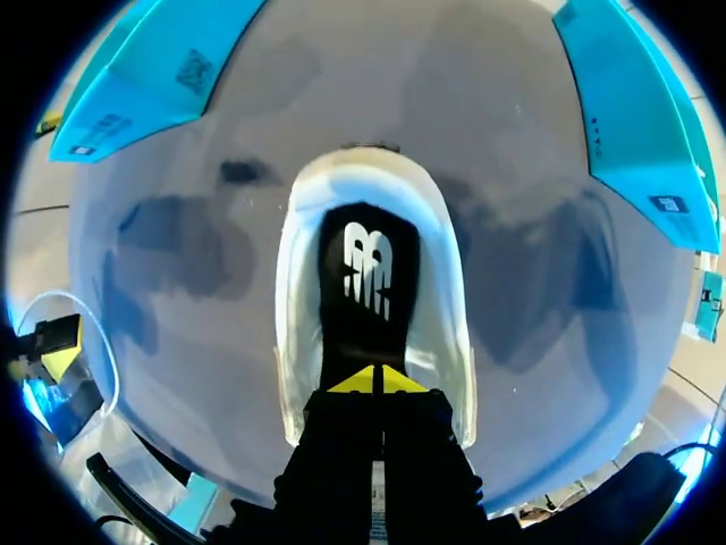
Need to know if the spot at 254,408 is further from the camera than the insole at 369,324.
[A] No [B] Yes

[B]

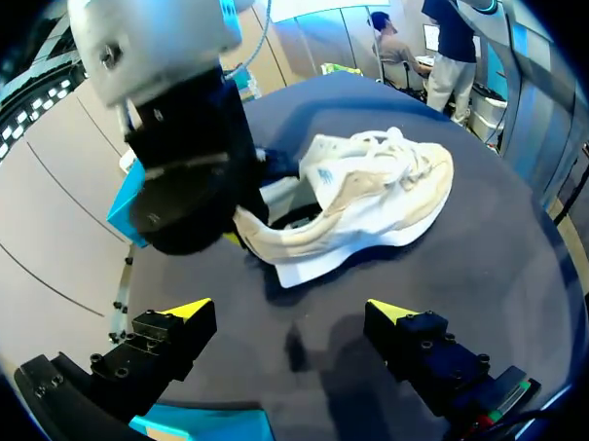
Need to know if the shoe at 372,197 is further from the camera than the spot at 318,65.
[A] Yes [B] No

[B]

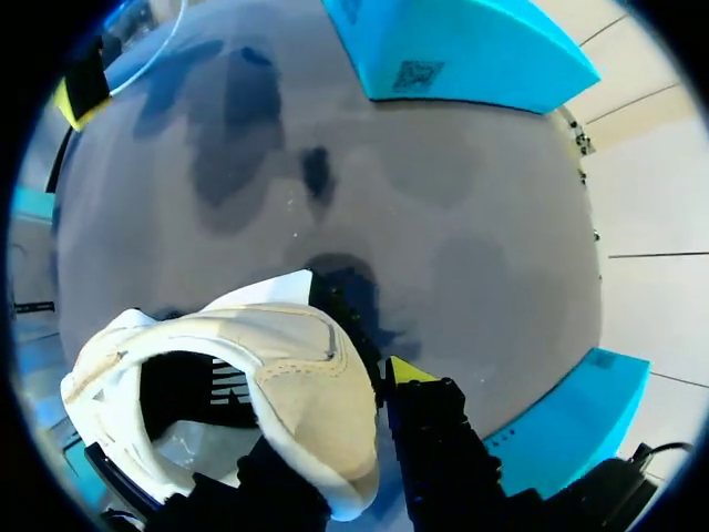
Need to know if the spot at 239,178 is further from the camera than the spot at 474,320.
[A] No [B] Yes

[A]

